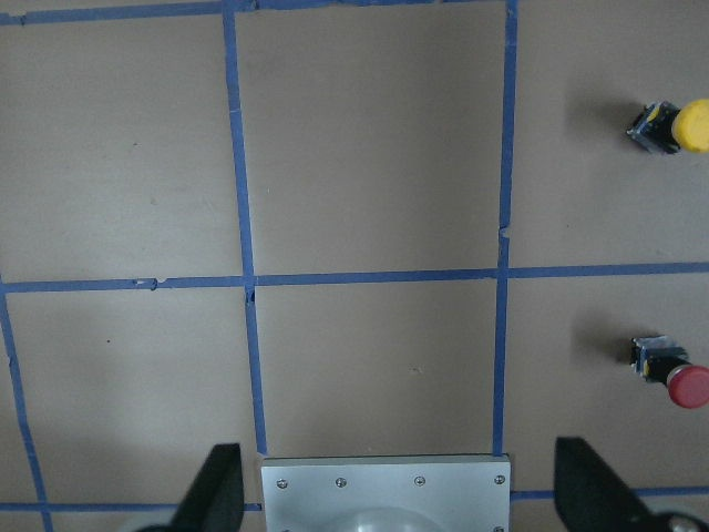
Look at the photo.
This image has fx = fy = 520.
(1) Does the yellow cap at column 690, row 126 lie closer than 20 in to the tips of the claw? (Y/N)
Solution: Y
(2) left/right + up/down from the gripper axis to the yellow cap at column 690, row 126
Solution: 9.0 in right and 5.3 in up
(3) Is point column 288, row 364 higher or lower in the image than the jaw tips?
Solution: higher
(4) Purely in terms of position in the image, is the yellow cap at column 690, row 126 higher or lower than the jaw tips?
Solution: higher
